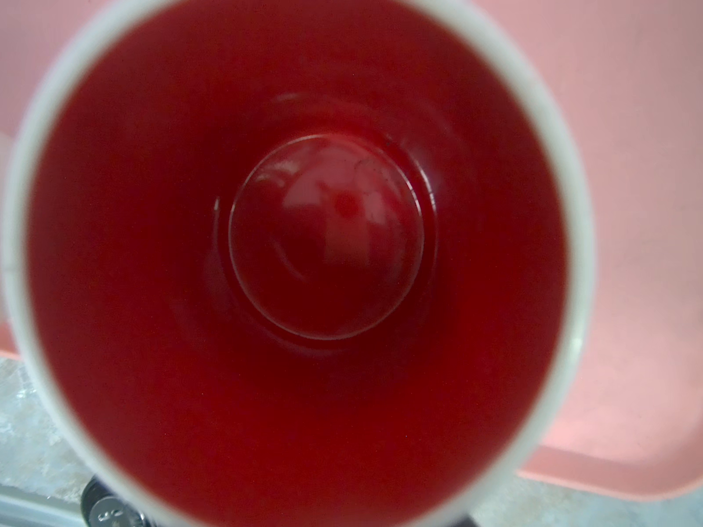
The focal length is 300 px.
Pixel (x=604, y=240) sits 0.122 m from the camera.
The z-distance from the camera to the salmon tray @ (x=667, y=229) is 0.121 m.
Pixel (x=552, y=62) lies at roughly 0.110 m from the camera.
